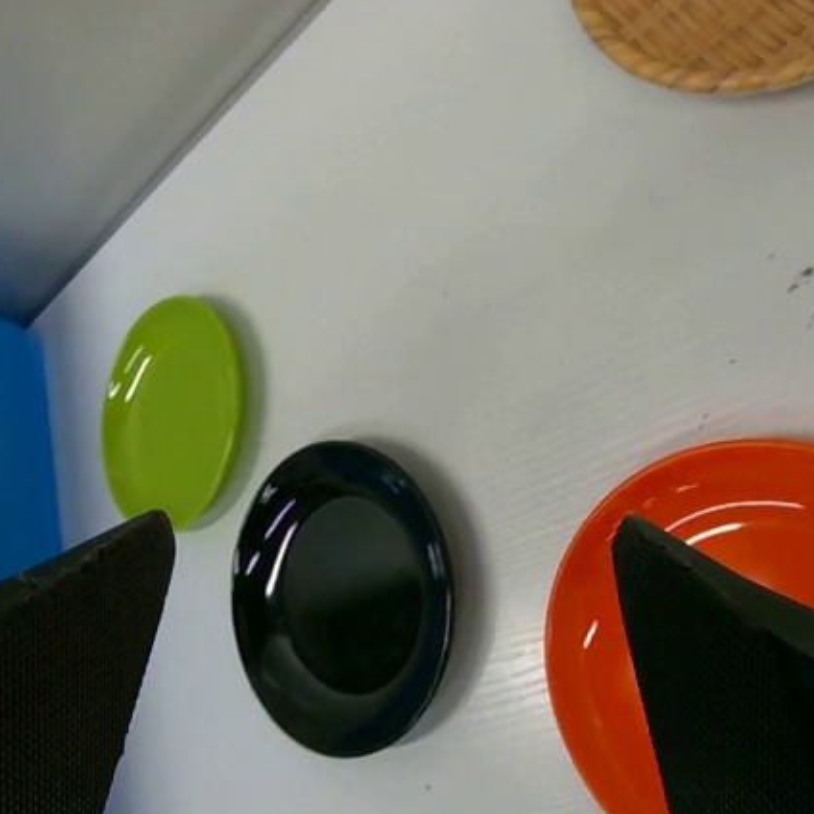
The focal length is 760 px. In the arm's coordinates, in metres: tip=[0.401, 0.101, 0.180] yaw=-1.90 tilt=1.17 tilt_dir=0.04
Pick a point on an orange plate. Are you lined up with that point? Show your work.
Orange plate: pixel (811, 519)
Going straight down, the gripper lands at: (705, 546)
Offset right in the image ≈ 0.037 m
Offset up in the image ≈ 0.008 m
Image right, in the arm's axes = (cos(yaw), sin(yaw)) = (cos(-1.90), sin(-1.90)) = (-0.323, -0.946)
Image up, in the arm's axes = (-sin(yaw), cos(yaw)) = (0.946, -0.323)
Move = offset right × image right + offset up × image up = 0.037 × (-0.323, -0.946) + 0.008 × (0.946, -0.323) = (-0.004, -0.038) m
Target = tip + move = (0.401, 0.101) + (-0.004, -0.038) = (0.397, 0.063) m
Length of the move = √((-0.004)² + (-0.038)²) = 0.038 m
Lined up (within 0.02 m)? 0.038 ≥ 0.02, so no
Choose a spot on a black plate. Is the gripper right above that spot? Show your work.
Black plate: pixel (340, 561)
Going straight down, the gripper lands at: (705, 546)
Offset right in the image ≈ -0.178 m
Offset up in the image ≈ -0.006 m
Image right, in the arm's axes = (cos(yaw), sin(yaw)) = (cos(-1.90), sin(-1.90)) = (-0.323, -0.946)
Image up, in the arm's axes = (-sin(yaw), cos(yaw)) = (0.946, -0.323)
Move = offset right × image right + offset up × image up = -0.178 × (-0.323, -0.946) + (-0.006) × (0.946, -0.323) = (0.052, 0.170) m
Target = tip + move = (0.401, 0.101) + (0.052, 0.170) = (0.453, 0.271) m
Length of the move = √(0.052² + 0.170²) = 0.178 m
Lined up (within 0.02 m)? 0.178 ≥ 0.02, so no
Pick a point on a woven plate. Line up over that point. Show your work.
Woven plate: pixel (703, 37)
Going straight down, the gripper lands at: (705, 546)
Offset right in the image ≈ 0.018 m
Offset up in the image ≈ 0.186 m
Image right, in the arm's axes = (cos(yaw), sin(yaw)) = (cos(-1.90), sin(-1.90)) = (-0.323, -0.946)
Image up, in the arm's axes = (-sin(yaw), cos(yaw)) = (0.946, -0.323)
Move = offset right × image right + offset up × image up = 0.018 × (-0.323, -0.946) + 0.186 × (0.946, -0.323) = (0.170, -0.077) m
Target = tip + move = (0.401, 0.101) + (0.170, -0.077) = (0.571, 0.024) m
Length of the move = √(0.170² + (-0.077)²) = 0.187 m
Lined up before the move (within 0.02 m)? 0.187 ≥ 0.02, so no
